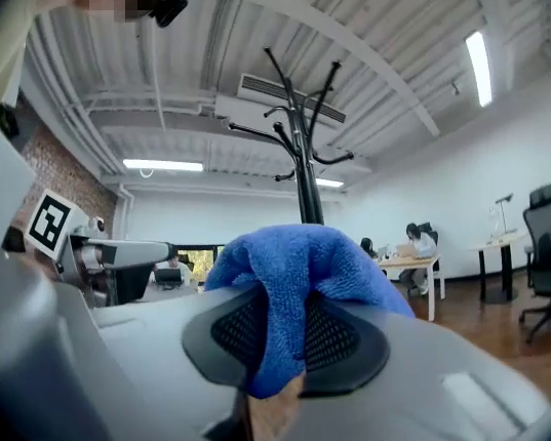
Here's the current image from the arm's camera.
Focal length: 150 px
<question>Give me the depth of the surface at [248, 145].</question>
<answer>The camera is 2130 millimetres from the surface at [248, 145].</answer>
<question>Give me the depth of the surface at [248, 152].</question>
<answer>The camera is 2739 millimetres from the surface at [248, 152].</answer>
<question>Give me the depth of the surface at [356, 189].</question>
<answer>The camera is 3704 millimetres from the surface at [356, 189].</answer>
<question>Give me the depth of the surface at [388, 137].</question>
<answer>The camera is 2301 millimetres from the surface at [388, 137].</answer>
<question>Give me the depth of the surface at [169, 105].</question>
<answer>The camera is 1245 millimetres from the surface at [169, 105].</answer>
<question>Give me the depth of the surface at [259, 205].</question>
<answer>The camera is 3913 millimetres from the surface at [259, 205].</answer>
